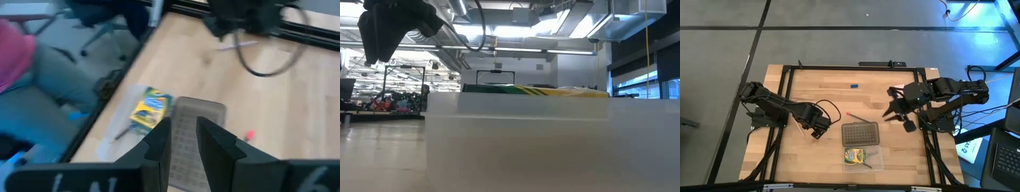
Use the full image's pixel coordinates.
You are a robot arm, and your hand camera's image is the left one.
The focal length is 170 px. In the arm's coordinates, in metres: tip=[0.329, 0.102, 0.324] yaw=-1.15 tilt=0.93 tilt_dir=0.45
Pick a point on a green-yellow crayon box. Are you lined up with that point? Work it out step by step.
Green-yellow crayon box: at (148, 109)
Where the gripper would land if lowered straight down: (179, 183)
Offset right in the image: about -0.071 m
Offset up in the image: about 0.161 m
Image right, in the arm's axes = (cos(yaw), sin(yaw)) = (cos(-1.15), sin(-1.15)) = (0.408, -0.913)
Image up, in the arm's axes = (-sin(yaw), cos(yaw)) = (0.913, 0.408)
Move = offset right * image right + offset up * image up = -0.071 * (0.408, -0.913) + 0.161 * (0.913, 0.408) = (0.118, 0.131) m
New position = tip + move = (0.329, 0.102) + (0.118, 0.131) = (0.447, 0.233) m
Distance to move = sqrt(0.118^2 + 0.131^2) = 0.176 m
Lined up (within 0.02 m)? 0.176 >= 0.02, so no
